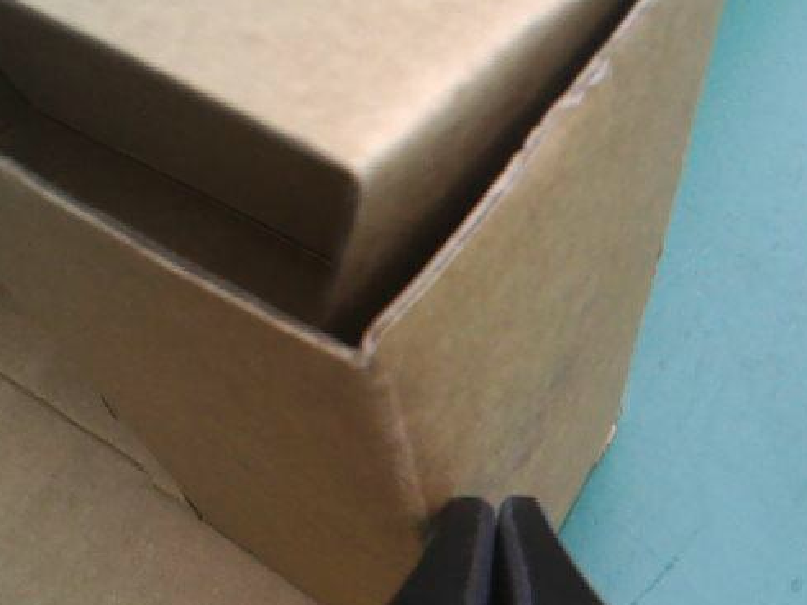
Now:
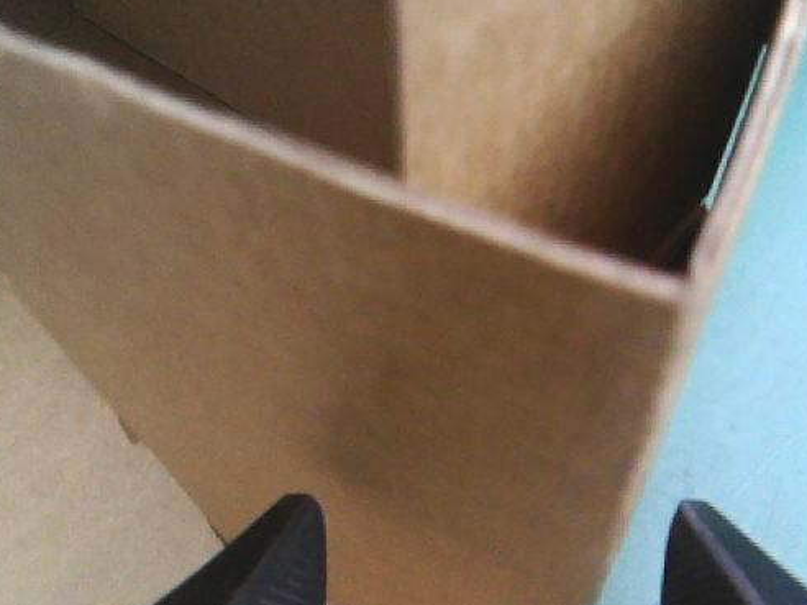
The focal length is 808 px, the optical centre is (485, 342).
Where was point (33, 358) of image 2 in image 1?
out of view
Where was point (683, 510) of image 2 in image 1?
on the gripper
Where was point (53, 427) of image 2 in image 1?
out of view
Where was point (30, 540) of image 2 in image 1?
out of view
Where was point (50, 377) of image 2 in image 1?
out of view
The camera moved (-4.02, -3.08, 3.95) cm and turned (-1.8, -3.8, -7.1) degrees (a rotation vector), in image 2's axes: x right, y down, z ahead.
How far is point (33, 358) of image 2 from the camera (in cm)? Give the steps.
In image 1: out of view, so can't triangulate
Estimated depth: about 26.5 cm
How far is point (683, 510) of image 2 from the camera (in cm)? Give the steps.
In image 1: it moves with the camera, so can't triangulate
Estimated depth: about 11.4 cm
